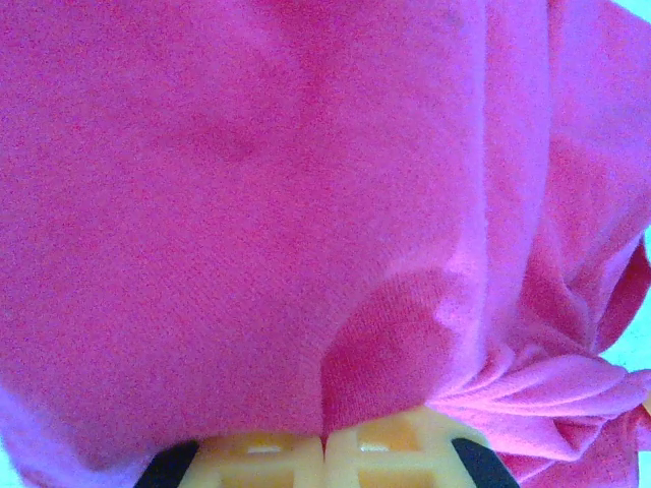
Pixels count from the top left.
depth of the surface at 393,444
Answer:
0.06 meters, roughly.
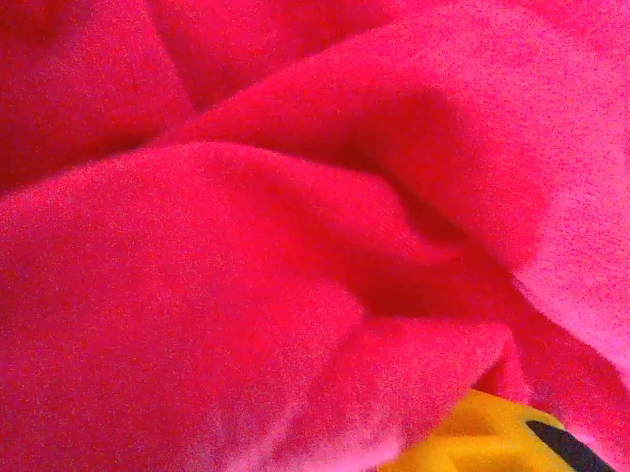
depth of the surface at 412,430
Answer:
0.06 meters, roughly.
